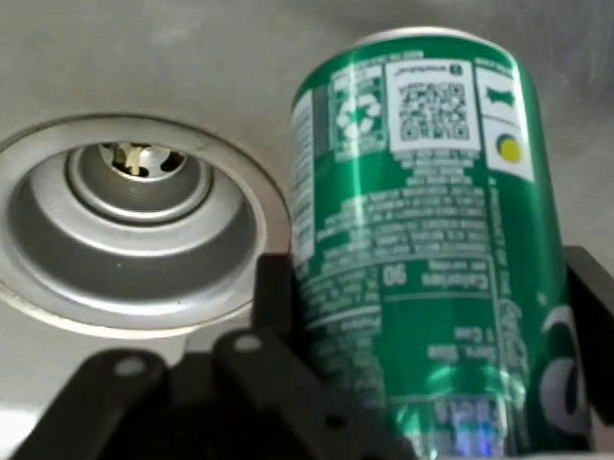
range to the green can seen at x=432, y=250: 5 in
measured depth of the drain seen at x=123, y=224: 12 in
